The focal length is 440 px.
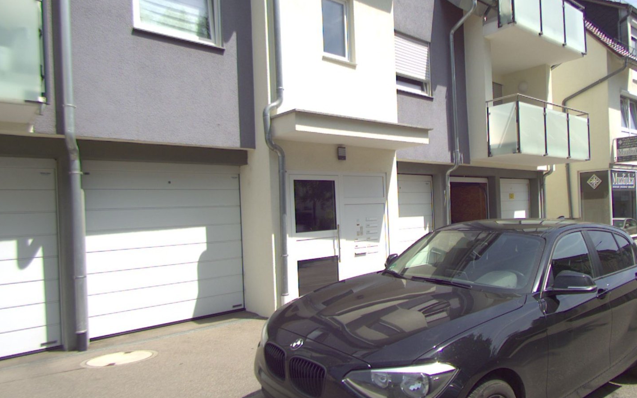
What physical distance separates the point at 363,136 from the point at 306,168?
3.37ft

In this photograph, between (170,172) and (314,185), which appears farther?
(314,185)

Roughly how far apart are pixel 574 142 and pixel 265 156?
28.3 ft

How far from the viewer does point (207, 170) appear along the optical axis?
6.91m

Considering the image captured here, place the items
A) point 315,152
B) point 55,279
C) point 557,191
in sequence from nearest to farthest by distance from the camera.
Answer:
point 55,279, point 315,152, point 557,191

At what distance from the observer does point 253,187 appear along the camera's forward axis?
688 cm

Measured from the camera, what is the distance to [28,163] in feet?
18.0

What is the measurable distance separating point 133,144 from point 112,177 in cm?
55

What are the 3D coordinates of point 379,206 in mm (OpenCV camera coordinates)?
(1114, 134, 7956)

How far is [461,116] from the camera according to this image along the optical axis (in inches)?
405

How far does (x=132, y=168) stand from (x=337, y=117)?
9.61 ft

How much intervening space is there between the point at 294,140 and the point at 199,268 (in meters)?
2.36

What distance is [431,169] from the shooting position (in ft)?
32.6

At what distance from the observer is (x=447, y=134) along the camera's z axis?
9861 millimetres

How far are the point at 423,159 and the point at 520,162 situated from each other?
13.8 feet

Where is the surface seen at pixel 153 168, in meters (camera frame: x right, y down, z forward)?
(-2.31, -0.40, 6.42)

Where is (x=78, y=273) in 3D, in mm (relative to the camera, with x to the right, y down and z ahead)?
(-2787, 836, 5333)

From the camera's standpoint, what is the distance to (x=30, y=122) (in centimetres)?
507

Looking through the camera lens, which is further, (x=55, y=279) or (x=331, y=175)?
(x=331, y=175)

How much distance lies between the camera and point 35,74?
14.3 ft

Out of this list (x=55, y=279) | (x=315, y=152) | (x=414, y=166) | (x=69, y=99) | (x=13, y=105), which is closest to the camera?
(x=13, y=105)

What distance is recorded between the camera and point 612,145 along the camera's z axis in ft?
46.1

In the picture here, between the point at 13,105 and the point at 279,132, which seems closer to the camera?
the point at 13,105
